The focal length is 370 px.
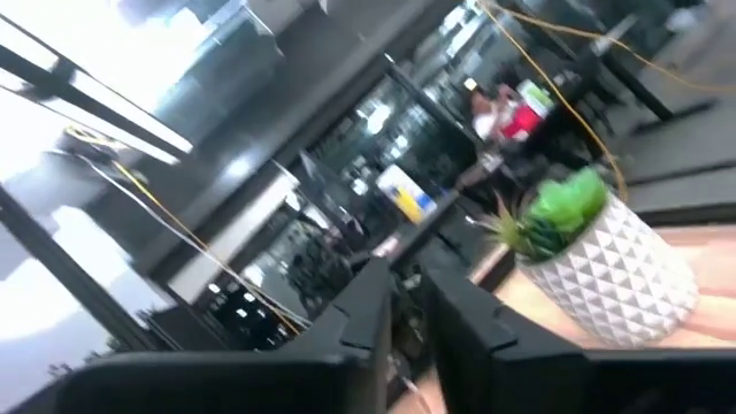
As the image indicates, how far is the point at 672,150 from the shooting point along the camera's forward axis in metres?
2.543

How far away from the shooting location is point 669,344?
1.166ft

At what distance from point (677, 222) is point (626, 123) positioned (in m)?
3.497

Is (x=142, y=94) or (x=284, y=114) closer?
(x=142, y=94)

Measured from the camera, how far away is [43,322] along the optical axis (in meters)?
2.602

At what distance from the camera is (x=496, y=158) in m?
2.678

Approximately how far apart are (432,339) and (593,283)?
35.5cm

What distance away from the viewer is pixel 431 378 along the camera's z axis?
0.704 m

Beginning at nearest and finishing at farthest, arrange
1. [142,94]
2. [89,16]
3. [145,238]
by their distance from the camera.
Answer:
1. [89,16]
2. [142,94]
3. [145,238]

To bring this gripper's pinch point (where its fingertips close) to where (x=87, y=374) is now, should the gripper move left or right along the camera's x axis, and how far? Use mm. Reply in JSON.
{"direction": "left", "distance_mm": 37}

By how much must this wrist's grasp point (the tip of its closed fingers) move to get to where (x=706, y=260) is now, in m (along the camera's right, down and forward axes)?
(0.347, 0.037, 0.288)

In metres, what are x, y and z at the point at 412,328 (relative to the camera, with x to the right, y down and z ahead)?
(0.078, 0.244, 0.763)

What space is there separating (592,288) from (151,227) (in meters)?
3.868

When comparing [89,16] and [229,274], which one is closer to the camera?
[89,16]

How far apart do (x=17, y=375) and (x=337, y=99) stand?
10.819 ft

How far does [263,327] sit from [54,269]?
305.0 cm

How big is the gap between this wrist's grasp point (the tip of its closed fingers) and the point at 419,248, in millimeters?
1188

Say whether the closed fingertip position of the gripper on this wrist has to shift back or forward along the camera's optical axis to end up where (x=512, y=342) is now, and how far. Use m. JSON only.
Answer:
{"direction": "back", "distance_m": 0.049}

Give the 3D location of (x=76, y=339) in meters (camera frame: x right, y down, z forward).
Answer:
(-2.128, 0.936, 2.635)

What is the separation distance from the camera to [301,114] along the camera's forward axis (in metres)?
3.745

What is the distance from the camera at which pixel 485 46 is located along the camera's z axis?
3.860 m

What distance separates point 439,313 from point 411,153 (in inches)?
148.80

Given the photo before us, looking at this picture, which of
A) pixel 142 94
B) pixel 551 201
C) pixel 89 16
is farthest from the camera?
pixel 142 94

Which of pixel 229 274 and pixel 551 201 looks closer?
pixel 551 201

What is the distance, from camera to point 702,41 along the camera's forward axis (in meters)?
3.523

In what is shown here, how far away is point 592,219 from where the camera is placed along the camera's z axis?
38.4cm

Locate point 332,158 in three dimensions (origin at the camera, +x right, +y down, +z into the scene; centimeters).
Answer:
(-41.3, -51.1, 376.5)
